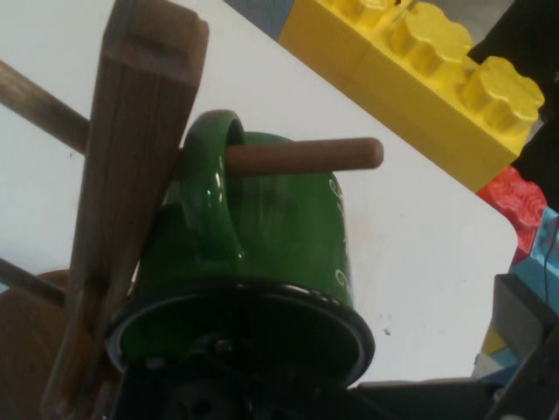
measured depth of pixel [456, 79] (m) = 0.865
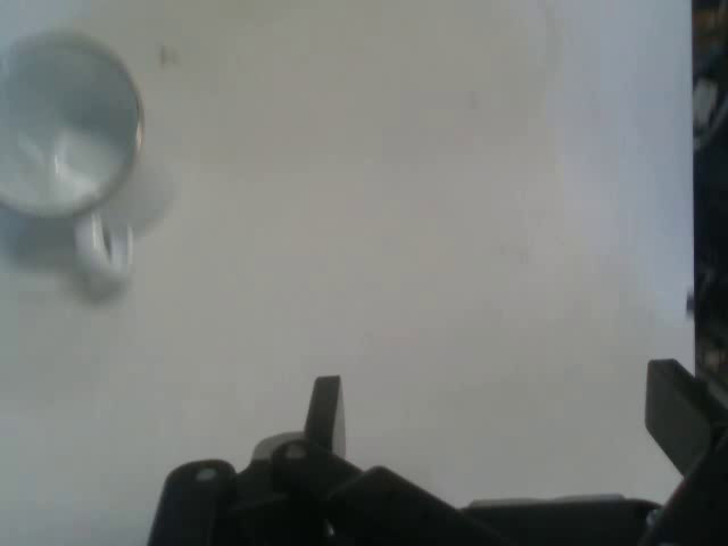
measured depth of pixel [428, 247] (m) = 0.400
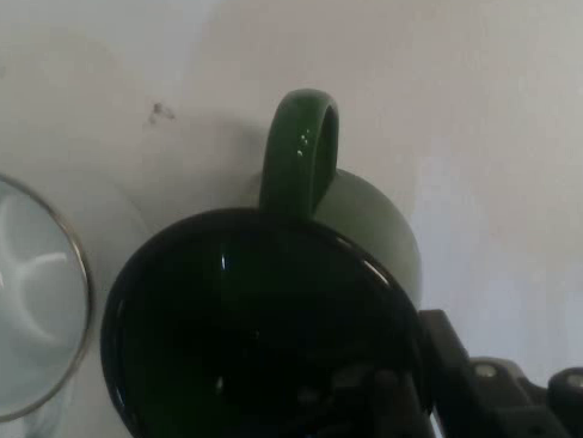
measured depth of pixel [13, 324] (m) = 0.286
